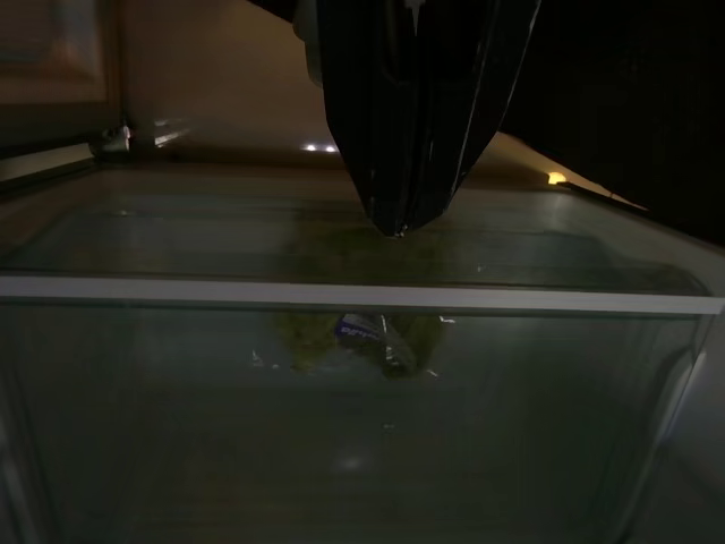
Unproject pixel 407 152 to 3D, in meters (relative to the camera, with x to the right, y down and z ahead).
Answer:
(0.008, -0.020, 0.081)

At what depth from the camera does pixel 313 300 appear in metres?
0.285

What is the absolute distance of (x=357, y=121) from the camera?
2.96 inches

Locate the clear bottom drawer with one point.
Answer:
(339, 298)

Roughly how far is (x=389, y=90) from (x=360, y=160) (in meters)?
0.014

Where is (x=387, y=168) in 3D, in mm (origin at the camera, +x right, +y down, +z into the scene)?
(5, -18, 82)

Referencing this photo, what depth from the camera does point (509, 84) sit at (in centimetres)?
6.9

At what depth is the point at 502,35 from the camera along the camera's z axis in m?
0.063

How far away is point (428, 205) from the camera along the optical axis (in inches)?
3.58

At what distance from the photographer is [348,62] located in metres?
0.068

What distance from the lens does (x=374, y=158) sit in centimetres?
8.0

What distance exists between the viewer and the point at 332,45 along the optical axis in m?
0.066
